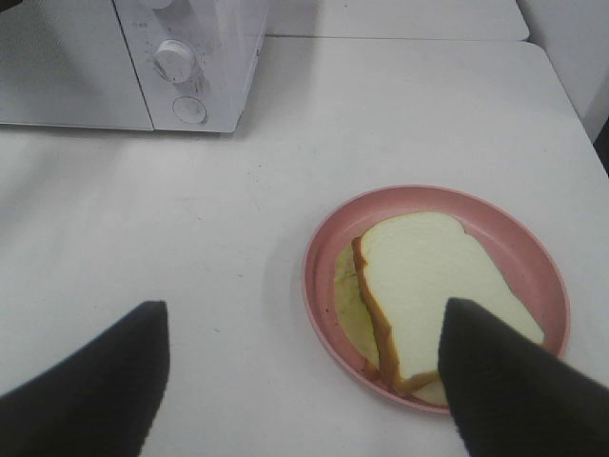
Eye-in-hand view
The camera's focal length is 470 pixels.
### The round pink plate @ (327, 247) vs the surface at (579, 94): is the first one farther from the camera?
No.

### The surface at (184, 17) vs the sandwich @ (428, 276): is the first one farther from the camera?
Yes.

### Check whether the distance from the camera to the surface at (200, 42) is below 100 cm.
Yes.

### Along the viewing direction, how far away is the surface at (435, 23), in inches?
~28.4 in.

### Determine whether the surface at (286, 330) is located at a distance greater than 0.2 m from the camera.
Yes.

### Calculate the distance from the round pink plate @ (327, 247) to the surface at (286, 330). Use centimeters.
~8.2 cm.

